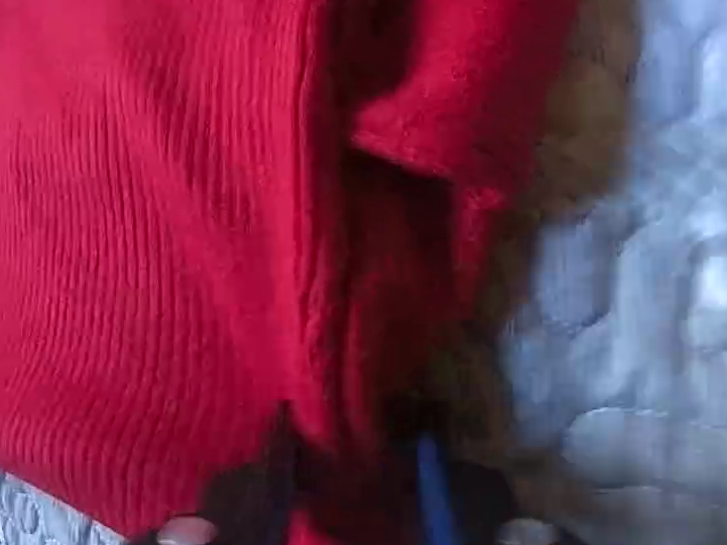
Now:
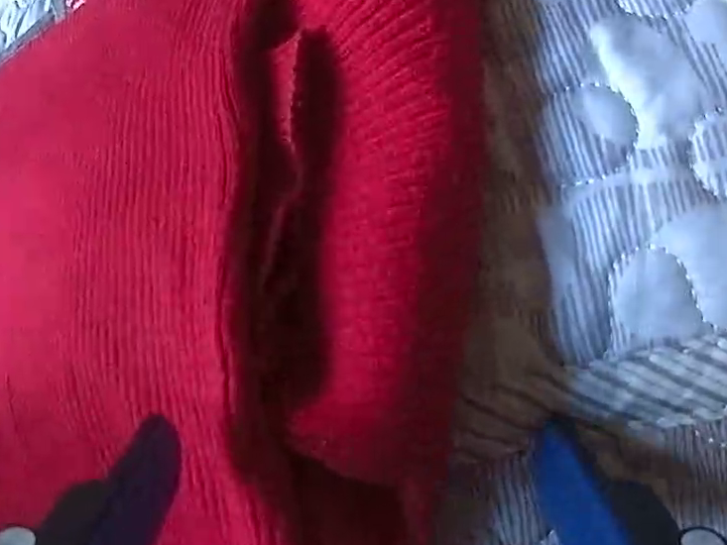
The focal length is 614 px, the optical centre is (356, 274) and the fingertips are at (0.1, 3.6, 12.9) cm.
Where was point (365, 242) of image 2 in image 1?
out of view
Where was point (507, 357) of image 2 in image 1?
[589, 108]
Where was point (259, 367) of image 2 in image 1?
[338, 65]
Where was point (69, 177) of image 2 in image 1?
out of view
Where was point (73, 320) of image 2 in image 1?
[117, 58]
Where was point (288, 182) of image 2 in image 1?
out of view
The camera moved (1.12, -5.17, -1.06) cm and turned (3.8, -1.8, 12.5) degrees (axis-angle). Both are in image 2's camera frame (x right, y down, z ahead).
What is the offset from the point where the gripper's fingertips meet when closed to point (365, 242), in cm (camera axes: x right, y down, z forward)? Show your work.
Same point in image 1: out of view, so can't triangulate
Estimated depth ≈ 11.9 cm
Right of the camera = (x - centre x) * depth / focal length = (365 - 356) * 11.9 / 614 = 0.2 cm
Down from the camera = (y - centre y) * depth / focal length = (242 - 274) * 11.9 / 614 = -0.6 cm
Offset = (right, down, depth) - fingertips = (0.2, -0.6, 11.9) - (0.1, 3.6, 12.9) = (0.1, -4.2, -1.0) cm
Is that point where the fingertips would close? no
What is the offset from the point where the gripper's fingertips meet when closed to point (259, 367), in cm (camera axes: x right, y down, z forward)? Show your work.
Same point in image 1: (338, 65)
Lens distortion: small
With the camera's turn undone = (338, 65) rotated by (-3.8, 1.8, -12.5) degrees = (318, 116)
Disparity in y = 116 - 367 = -251 px
Pixels from centre = 116 - 274 = -158 px
Depth = (focal length * move down - pixels from centre * move ahead) / disparity = (614 * (-5.17) - (-158) * (-1.06)) / (-251) = (-3174.38 - 167.48) / (-251) = -3341.86 / (-251) = 13.3 cm
Right of the camera = (x - centre x) * depth / focal length = (259 - 356) * 13.3 / 614 = -2.1 cm
Down from the camera = (y - centre y) * depth / focal length = (367 - 274) * 13.3 / 614 = 2.0 cm
Offset = (right, down, depth) - fingertips = (-2.1, 2.0, 13.3) - (0.1, 3.6, 12.9) = (-2.2, -1.6, 0.4) cm
Is that point where the fingertips would close? maybe
